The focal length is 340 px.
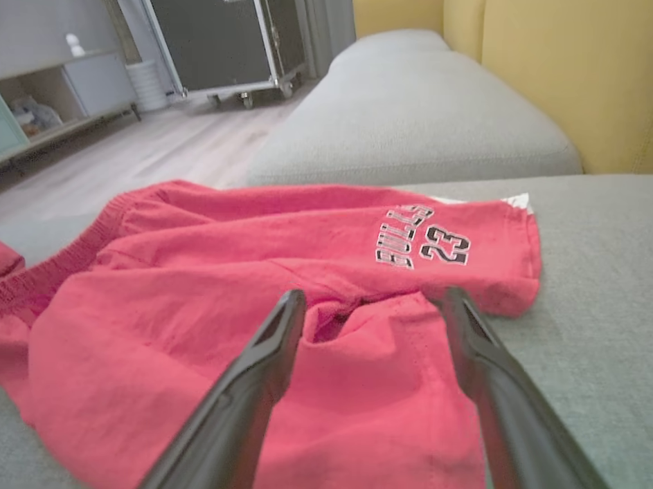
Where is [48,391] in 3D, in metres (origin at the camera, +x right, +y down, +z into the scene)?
(-0.127, 0.067, 0.164)

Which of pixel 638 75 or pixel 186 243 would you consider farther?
pixel 638 75

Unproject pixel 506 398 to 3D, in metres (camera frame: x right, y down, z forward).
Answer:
(0.037, 0.032, 0.065)

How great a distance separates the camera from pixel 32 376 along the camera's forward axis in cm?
17.2

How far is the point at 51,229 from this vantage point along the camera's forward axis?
0.45m

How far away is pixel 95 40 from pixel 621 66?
11.233 feet

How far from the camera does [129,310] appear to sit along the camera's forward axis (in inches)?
7.64

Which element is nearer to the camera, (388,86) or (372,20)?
(388,86)

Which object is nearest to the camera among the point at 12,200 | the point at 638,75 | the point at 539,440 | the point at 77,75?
the point at 539,440

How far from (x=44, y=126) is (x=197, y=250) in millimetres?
2689

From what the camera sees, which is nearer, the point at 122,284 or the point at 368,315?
the point at 368,315

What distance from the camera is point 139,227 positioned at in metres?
0.26

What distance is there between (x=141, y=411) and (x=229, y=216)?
15.7 centimetres

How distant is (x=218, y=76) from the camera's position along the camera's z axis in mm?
2442

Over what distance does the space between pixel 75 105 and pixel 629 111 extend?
2.81 metres

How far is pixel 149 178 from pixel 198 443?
180.2cm

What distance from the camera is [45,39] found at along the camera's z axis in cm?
246.1

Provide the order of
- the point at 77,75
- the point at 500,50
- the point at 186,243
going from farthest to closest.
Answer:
1. the point at 77,75
2. the point at 500,50
3. the point at 186,243

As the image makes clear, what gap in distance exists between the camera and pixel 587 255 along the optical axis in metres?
0.23

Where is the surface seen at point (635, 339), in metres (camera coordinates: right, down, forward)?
(0.171, 0.052, 0.164)

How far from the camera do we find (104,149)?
7.420 ft

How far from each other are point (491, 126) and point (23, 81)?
2832mm

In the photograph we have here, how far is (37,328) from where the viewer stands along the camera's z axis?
0.19m
